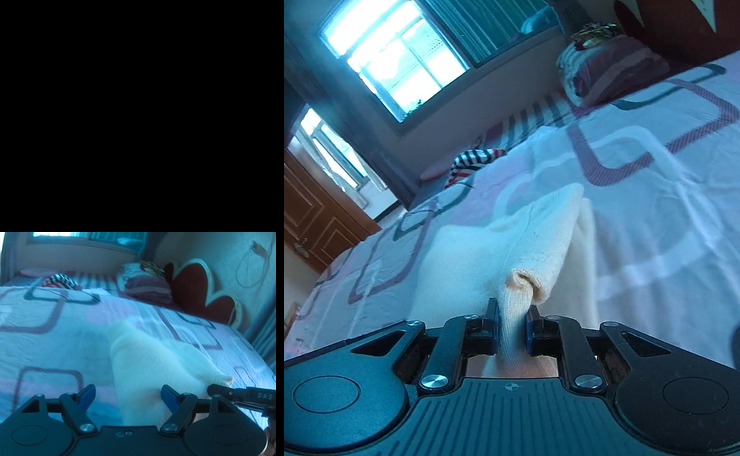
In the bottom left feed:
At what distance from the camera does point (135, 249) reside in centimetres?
172.8

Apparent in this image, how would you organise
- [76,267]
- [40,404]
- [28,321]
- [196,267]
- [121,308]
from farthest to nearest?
[76,267] → [196,267] → [121,308] → [28,321] → [40,404]

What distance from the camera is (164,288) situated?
53.52 inches

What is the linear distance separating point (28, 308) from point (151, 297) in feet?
4.016

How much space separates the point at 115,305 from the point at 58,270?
5.323 feet

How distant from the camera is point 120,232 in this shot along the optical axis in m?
1.654

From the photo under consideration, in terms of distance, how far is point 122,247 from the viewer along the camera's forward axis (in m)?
1.611

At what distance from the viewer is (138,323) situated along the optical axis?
39.3cm

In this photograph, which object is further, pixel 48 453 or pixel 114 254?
pixel 114 254

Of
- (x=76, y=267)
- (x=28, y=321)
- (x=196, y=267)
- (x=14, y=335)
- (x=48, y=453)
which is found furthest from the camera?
(x=76, y=267)

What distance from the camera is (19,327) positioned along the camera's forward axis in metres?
0.226

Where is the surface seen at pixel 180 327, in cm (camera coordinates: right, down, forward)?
(15.1, -6.1, 48.2)

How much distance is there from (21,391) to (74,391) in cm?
8.4

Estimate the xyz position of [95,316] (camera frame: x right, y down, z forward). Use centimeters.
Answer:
(-10.9, -7.3, 35.1)

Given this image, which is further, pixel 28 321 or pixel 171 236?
pixel 171 236

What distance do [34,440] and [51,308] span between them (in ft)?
1.171

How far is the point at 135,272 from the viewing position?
136.8cm

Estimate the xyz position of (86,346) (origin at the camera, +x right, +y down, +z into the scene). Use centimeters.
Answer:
(-9.8, 0.4, 25.8)

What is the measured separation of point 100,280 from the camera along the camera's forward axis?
4.982ft

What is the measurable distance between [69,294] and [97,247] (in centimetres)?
160.7

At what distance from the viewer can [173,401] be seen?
115 millimetres

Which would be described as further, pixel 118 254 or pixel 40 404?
pixel 118 254

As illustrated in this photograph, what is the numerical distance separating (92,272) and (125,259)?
1.566 ft
